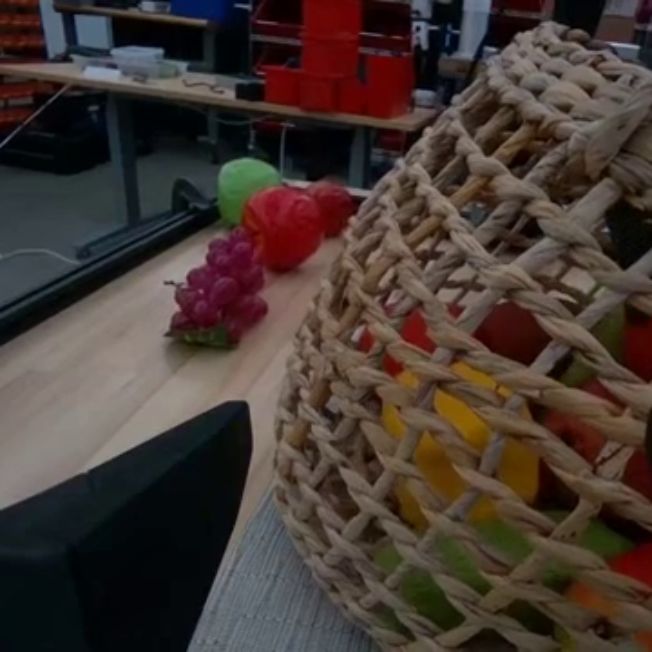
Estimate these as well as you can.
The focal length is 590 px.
the tan wicker basket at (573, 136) from fingertips, gripper axes ... 3.4 cm right, then 5.1 cm up, then 6.9 cm forward
